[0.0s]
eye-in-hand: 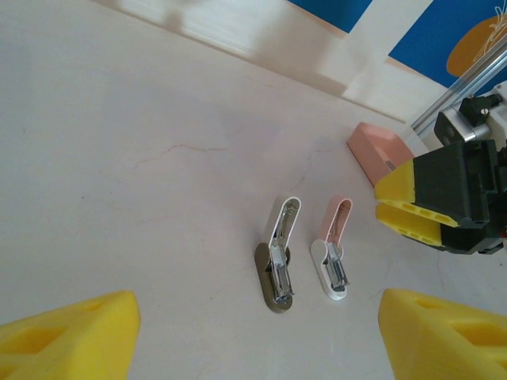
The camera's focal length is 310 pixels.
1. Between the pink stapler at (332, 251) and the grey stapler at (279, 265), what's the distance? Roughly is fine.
82 millimetres
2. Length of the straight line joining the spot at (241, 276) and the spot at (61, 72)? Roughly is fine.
308 millimetres
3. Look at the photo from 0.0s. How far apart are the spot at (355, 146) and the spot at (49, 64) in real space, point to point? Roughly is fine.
486 millimetres
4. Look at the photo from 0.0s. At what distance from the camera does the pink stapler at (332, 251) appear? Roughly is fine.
352 millimetres
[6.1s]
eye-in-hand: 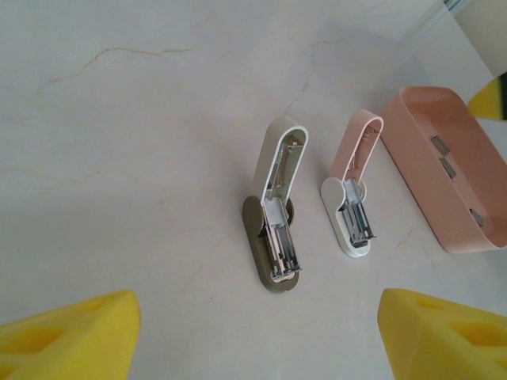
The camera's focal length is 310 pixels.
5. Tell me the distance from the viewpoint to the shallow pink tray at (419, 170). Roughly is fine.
305 millimetres
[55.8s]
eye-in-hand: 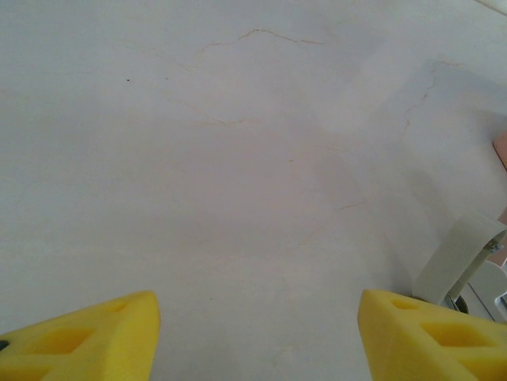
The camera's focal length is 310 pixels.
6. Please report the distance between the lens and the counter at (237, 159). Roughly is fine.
193 millimetres
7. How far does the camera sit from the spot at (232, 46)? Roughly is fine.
242 millimetres
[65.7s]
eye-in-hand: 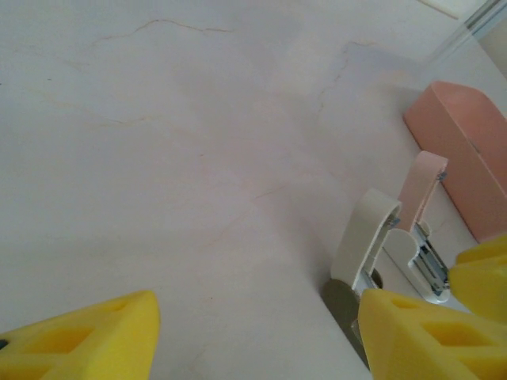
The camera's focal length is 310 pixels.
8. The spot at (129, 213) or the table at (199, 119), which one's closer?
the spot at (129, 213)
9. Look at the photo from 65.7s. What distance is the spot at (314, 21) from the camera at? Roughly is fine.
371 millimetres
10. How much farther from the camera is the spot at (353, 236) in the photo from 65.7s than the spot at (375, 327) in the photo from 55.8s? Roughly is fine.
81 millimetres
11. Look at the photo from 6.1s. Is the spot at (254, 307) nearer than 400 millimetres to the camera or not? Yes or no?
yes
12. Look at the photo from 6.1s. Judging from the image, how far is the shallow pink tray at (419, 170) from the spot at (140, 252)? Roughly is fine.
267 millimetres
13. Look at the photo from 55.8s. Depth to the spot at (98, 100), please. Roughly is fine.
176 millimetres
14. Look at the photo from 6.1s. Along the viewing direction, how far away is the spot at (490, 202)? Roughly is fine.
363 millimetres
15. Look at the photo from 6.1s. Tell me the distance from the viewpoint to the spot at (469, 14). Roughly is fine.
697 millimetres
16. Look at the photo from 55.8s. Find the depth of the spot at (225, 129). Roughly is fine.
200 millimetres
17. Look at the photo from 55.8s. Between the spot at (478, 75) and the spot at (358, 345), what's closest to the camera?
the spot at (358, 345)
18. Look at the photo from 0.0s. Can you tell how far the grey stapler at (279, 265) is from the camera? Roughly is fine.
302 millimetres
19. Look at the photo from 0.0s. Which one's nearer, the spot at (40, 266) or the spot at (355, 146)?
the spot at (40, 266)
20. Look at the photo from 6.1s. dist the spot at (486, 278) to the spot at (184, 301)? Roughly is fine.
312 millimetres
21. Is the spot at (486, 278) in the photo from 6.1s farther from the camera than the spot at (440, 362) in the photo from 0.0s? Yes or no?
yes
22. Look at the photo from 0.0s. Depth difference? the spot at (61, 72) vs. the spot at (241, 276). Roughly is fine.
58 millimetres
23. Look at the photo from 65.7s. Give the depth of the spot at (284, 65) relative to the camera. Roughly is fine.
294 millimetres
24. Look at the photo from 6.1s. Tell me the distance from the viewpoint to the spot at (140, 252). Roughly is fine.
181 millimetres
